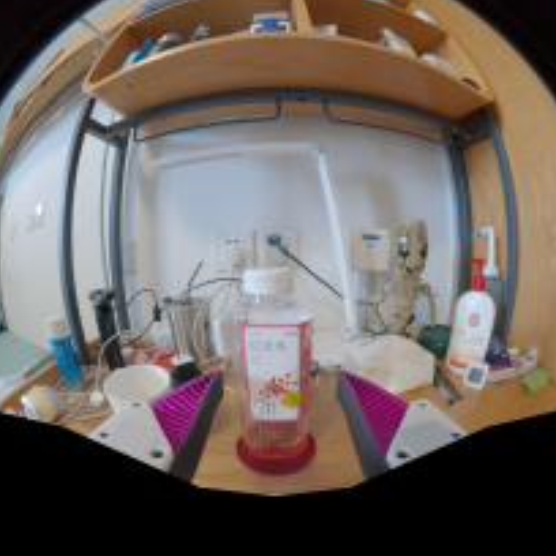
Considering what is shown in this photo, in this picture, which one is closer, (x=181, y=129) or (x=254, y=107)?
(x=181, y=129)

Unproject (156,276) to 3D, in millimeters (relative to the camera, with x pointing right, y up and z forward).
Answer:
(-276, 4, 494)

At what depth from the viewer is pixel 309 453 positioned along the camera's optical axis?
0.645 ft

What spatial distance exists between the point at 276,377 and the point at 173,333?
0.26 m

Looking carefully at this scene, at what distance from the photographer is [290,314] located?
0.586ft

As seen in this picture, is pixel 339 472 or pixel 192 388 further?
pixel 339 472

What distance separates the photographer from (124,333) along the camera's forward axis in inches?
18.01

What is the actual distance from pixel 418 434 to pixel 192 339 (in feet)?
1.20

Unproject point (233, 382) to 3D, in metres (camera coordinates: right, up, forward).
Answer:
(-0.071, -0.165, 0.346)

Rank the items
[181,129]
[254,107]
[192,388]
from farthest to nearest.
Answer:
[254,107], [181,129], [192,388]

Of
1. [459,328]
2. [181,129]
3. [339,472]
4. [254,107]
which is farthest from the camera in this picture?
[254,107]

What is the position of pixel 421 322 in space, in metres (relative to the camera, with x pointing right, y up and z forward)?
(0.346, -0.108, 0.494)

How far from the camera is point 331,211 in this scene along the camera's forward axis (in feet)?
1.36

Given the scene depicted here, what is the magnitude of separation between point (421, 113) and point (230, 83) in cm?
37.0

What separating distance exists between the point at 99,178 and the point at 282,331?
0.65 meters

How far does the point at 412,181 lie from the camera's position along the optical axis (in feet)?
1.52

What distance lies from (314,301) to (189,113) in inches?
18.34

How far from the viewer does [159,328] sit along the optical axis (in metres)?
0.44

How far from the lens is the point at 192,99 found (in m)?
0.32

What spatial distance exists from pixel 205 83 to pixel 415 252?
0.45 metres

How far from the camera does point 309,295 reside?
500mm

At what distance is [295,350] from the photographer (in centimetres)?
17.5

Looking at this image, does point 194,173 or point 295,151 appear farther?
point 194,173
